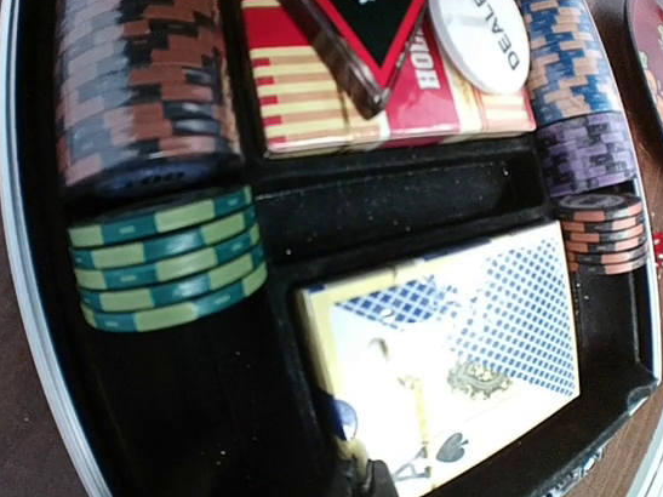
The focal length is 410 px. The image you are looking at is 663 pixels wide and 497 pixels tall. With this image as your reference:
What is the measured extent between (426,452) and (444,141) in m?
0.089

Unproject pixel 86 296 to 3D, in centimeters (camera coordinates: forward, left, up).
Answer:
(6.4, 4.4, -0.8)

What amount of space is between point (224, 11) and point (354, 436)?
0.357 feet

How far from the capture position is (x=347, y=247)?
0.362ft

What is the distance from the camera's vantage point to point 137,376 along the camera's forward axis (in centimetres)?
8.5

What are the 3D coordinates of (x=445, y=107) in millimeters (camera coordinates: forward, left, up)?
(106, -31, 40)

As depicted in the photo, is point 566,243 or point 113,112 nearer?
point 113,112

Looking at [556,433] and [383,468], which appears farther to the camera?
[556,433]

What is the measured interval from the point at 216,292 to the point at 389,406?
5.3 cm

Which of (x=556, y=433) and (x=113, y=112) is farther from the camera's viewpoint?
(x=556, y=433)

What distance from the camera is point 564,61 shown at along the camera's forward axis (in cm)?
11.3

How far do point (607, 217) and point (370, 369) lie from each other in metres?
0.093

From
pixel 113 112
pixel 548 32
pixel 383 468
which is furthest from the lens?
pixel 548 32

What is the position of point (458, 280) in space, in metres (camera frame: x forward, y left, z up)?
(0.103, -0.033, -0.008)

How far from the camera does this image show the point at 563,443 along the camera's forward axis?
0.360 ft

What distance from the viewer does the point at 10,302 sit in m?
0.085

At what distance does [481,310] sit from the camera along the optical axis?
10.5 centimetres

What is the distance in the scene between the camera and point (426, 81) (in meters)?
0.105

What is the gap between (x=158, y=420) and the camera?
0.290ft

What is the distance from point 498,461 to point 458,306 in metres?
0.055

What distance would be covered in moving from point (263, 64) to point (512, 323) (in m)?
0.096

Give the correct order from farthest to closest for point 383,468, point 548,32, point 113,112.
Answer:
1. point 548,32
2. point 383,468
3. point 113,112

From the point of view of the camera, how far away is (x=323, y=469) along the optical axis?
0.296 feet
